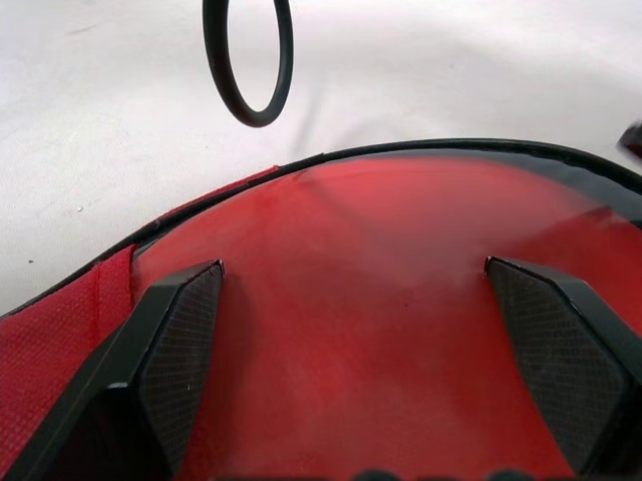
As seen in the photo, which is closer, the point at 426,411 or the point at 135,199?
the point at 426,411

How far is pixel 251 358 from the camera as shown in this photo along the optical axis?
91 millimetres

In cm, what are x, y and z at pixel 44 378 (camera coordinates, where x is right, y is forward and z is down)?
(-5.6, 8.1, 2.9)

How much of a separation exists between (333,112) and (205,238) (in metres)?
0.113

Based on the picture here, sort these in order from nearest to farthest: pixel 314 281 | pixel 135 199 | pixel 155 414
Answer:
pixel 155 414 → pixel 314 281 → pixel 135 199

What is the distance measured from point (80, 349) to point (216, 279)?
0.106ft

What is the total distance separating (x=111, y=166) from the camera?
166 millimetres

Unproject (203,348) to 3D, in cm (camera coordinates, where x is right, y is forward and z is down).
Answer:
(-2.5, 8.7, 2.4)

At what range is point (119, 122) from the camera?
184 millimetres

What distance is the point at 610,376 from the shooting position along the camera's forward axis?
6.0 cm

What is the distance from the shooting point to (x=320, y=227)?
0.366 ft

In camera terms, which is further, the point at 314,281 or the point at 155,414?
the point at 314,281

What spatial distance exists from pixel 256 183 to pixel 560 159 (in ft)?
0.334

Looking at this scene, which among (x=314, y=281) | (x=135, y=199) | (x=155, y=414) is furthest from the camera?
(x=135, y=199)

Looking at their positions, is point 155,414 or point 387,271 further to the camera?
point 387,271

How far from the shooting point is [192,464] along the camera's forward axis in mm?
76

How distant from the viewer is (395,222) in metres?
0.113

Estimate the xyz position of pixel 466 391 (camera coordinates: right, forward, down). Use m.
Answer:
(0.033, 0.086, 0.033)

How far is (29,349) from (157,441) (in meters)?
0.043

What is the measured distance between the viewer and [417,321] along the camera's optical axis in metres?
0.097

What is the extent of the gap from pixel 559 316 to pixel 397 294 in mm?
38

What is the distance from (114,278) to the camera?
0.318 feet

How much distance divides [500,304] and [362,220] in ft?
0.137
